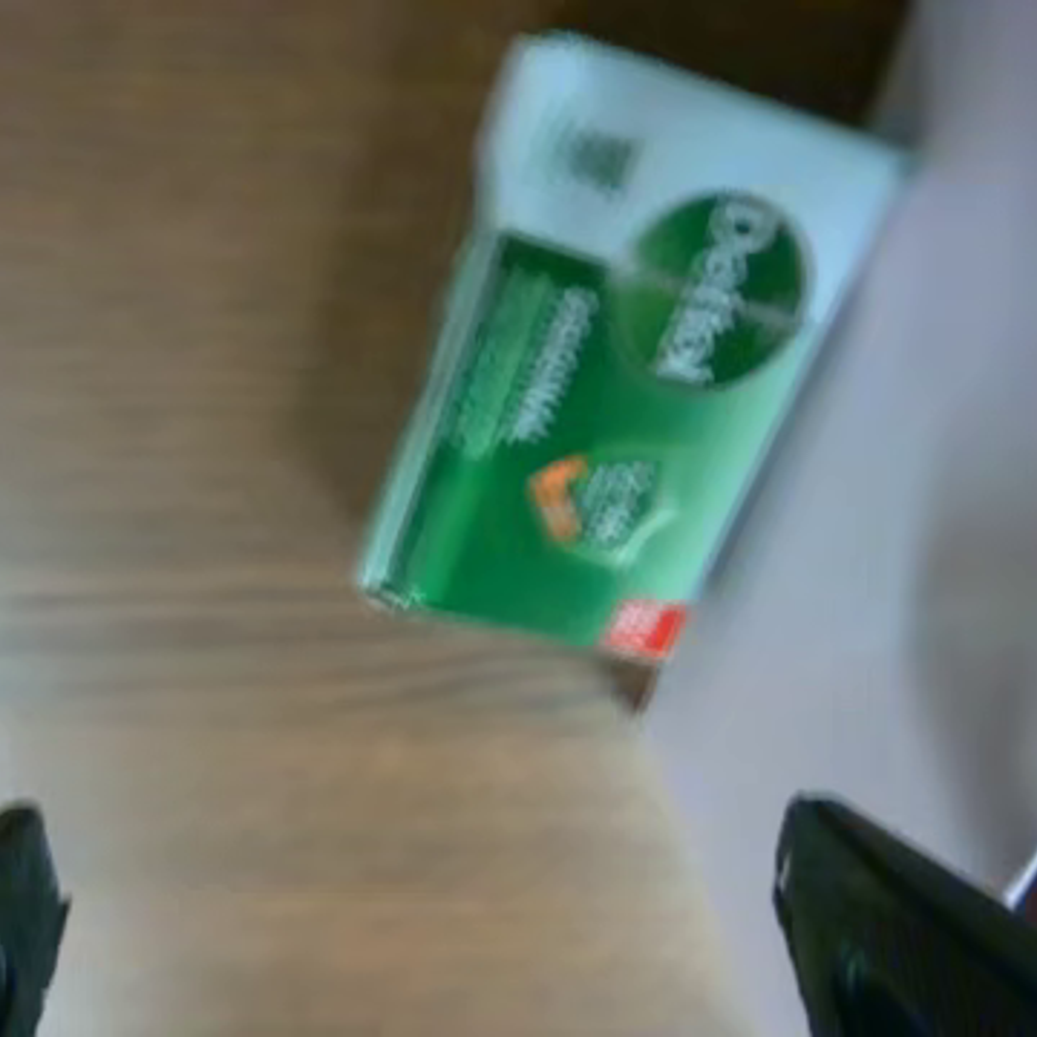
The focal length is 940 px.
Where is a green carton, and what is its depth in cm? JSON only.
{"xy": [678, 203], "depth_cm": 12.6}
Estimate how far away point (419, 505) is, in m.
0.14
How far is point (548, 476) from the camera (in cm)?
14.1
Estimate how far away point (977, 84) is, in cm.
13.4
